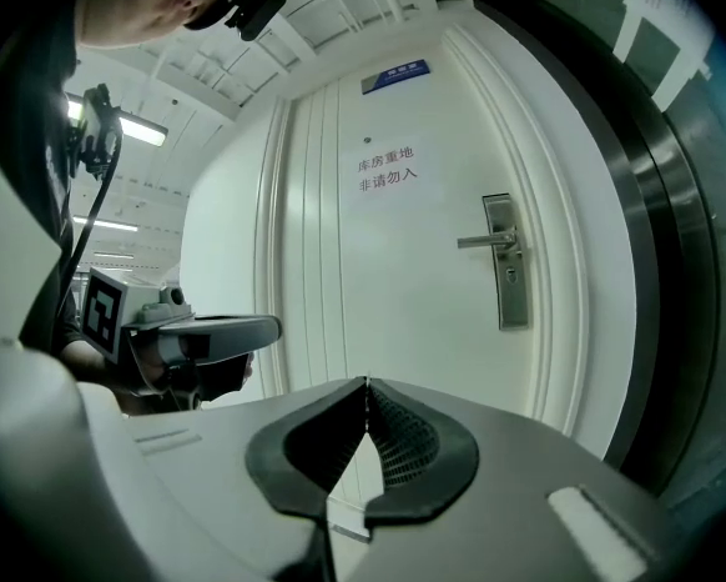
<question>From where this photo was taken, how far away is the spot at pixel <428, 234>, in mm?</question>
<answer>465 millimetres</answer>
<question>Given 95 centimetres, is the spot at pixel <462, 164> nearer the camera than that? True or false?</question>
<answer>true</answer>
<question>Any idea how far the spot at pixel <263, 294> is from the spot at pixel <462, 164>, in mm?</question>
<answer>797 millimetres</answer>
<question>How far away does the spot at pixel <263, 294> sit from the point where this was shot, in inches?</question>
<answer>27.1 inches</answer>
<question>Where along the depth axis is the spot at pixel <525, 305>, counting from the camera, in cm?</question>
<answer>34.7 centimetres</answer>
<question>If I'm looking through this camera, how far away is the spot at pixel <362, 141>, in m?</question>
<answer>0.568 metres</answer>
